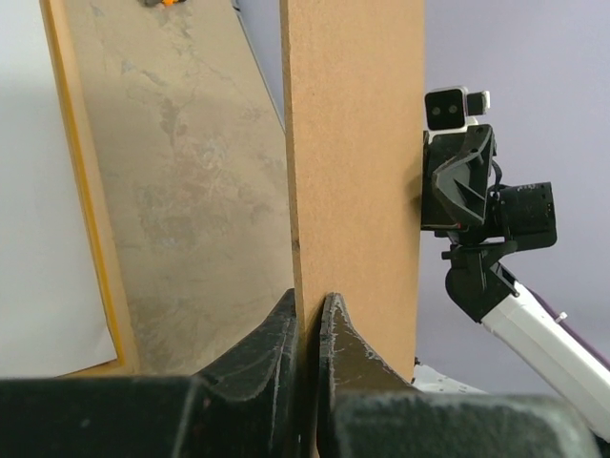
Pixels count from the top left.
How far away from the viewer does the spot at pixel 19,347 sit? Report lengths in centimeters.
32.5
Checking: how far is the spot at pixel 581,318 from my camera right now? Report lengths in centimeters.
66.9
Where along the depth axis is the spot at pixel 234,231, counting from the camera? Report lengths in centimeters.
57.8
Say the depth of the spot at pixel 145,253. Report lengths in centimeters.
44.7
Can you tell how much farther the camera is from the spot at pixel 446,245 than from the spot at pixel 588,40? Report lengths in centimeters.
15.8
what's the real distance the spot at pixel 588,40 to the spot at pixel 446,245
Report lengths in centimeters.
40.0
